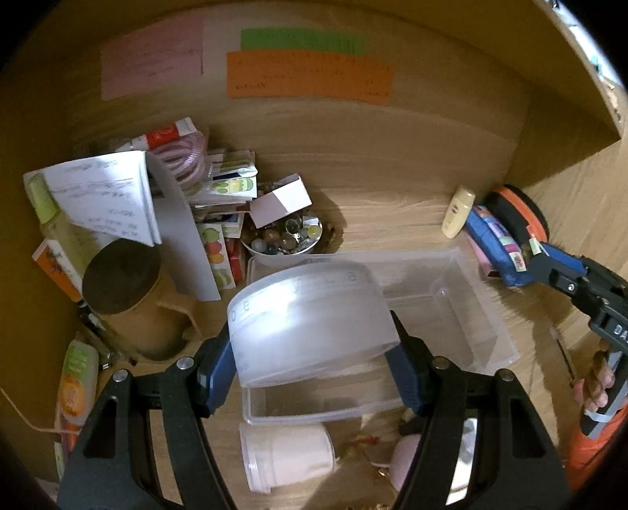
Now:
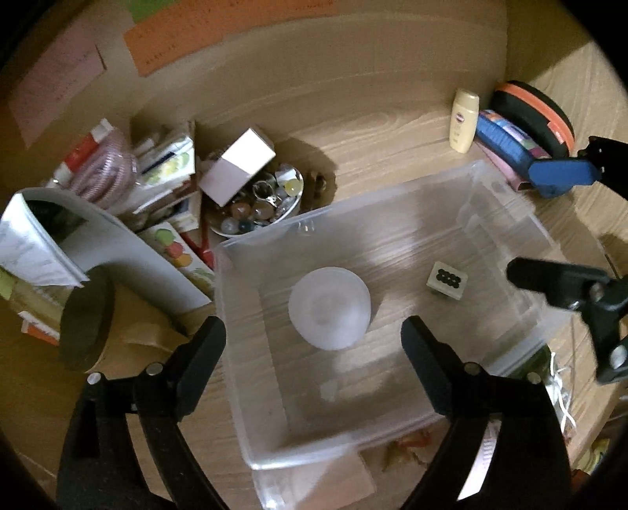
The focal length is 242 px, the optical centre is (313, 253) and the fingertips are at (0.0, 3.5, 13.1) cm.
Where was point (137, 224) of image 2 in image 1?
[197, 217]
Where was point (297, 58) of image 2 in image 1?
[347, 132]
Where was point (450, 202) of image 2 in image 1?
[427, 274]
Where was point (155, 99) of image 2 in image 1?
[232, 120]
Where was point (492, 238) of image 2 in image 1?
[454, 309]
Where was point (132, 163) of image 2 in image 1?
[209, 168]
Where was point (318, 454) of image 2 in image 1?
[297, 420]
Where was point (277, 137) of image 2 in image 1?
[311, 188]
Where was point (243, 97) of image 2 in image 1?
[297, 148]
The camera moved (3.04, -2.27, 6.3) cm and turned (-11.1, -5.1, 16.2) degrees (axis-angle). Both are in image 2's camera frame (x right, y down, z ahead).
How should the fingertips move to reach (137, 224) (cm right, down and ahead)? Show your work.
Same point in image 1: (197, 217)
Lens distortion: too large to triangulate
Depth ≈ 14.5 cm
Right of the camera ≈ -13.2 cm
Down from the camera ≈ -2.2 cm
From the fingertips = (right, down, depth) − fingertips = (-13.2, -2.2, 14.5) − (0.0, 3.5, 13.1) = (-13.2, -5.7, 1.4) cm
Between the fingers? no
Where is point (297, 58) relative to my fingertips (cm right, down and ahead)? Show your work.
Same point in image 1: (347, 132)
Lens distortion: too large to triangulate
Depth ≈ 18.6 cm
Right of the camera ≈ -1.7 cm
Down from the camera ≈ -19.9 cm
From the fingertips = (right, down, depth) − fingertips = (-1.7, -19.9, 18.6) − (0.0, 3.5, 13.1) = (-1.7, -23.4, 5.5) cm
Between the fingers? no
